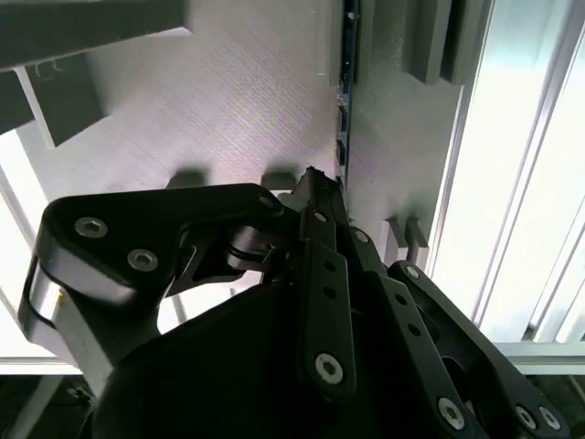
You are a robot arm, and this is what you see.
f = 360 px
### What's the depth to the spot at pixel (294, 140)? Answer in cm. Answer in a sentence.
The estimated depth of the spot at pixel (294, 140) from the camera is 17 centimeters.

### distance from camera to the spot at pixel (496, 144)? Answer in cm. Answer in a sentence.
Relative to the camera, the spot at pixel (496, 144) sits at a depth of 17 centimeters.

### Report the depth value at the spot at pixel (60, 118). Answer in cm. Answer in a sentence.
Relative to the camera, the spot at pixel (60, 118) sits at a depth of 14 centimeters.

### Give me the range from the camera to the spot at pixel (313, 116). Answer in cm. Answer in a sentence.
The spot at pixel (313, 116) appears at a camera distance of 16 centimeters.

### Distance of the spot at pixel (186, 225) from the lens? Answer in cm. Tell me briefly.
The depth of the spot at pixel (186, 225) is 9 centimeters.

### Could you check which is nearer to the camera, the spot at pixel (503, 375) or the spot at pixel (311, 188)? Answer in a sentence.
Of the spot at pixel (503, 375) and the spot at pixel (311, 188), nearest the camera position is the spot at pixel (503, 375).

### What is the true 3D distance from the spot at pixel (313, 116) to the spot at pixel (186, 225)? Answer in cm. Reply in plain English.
Straight-line distance, the spot at pixel (313, 116) to the spot at pixel (186, 225): 9 centimeters.

